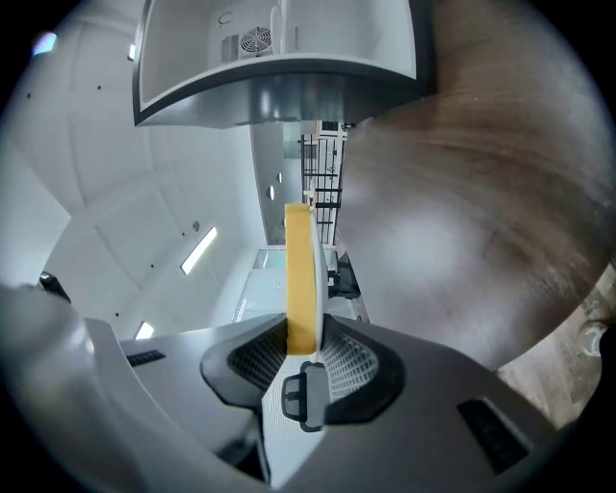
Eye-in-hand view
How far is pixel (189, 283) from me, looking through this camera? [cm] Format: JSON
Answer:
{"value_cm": 266}
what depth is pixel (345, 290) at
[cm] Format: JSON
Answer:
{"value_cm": 152}
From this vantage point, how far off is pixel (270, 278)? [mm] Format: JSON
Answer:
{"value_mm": 3370}
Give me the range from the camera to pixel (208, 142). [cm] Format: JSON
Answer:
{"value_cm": 251}
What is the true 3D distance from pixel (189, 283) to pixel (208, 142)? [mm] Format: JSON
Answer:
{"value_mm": 3207}
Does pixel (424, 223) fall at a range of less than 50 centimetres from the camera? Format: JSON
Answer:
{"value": true}
